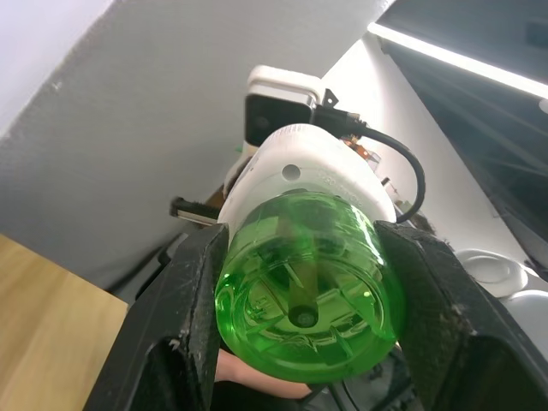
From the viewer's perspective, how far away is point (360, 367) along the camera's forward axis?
0.083 metres

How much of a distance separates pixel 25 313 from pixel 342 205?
1.464 feet

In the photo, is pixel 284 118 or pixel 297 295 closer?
pixel 297 295

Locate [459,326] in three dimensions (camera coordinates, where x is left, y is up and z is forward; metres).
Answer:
(-0.033, -0.022, 0.060)

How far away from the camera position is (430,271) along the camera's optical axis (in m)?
0.070

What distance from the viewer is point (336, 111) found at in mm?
201

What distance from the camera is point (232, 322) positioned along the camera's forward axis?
8.4 cm

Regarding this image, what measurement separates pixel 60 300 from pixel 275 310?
47.3 cm

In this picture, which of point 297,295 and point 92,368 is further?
point 92,368

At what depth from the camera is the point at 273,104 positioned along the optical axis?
0.647 feet

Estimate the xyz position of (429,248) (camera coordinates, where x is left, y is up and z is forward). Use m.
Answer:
(-0.035, -0.010, 0.078)

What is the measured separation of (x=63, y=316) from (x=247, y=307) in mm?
454

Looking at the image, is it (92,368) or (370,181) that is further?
(92,368)

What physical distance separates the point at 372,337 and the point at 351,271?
0.019 m

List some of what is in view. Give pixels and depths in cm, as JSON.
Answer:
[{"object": "green liquid bottle", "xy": [302, 295], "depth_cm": 8.2}]

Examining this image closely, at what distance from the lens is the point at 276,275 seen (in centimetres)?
8.1

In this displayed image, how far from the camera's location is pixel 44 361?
0.366 meters

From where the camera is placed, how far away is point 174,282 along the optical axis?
2.76 inches
